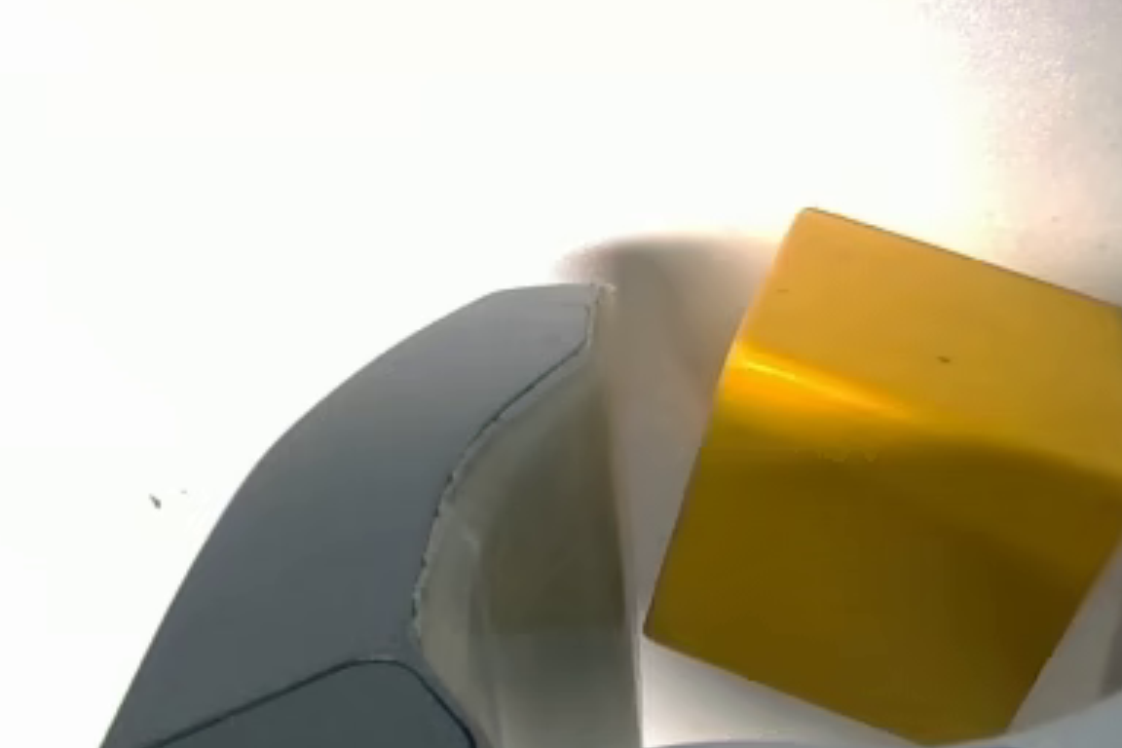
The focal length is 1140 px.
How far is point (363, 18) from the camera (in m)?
0.148
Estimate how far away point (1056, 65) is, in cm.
12.5
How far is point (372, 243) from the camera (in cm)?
16.4
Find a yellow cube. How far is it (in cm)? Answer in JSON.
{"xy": [916, 474], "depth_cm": 10.7}
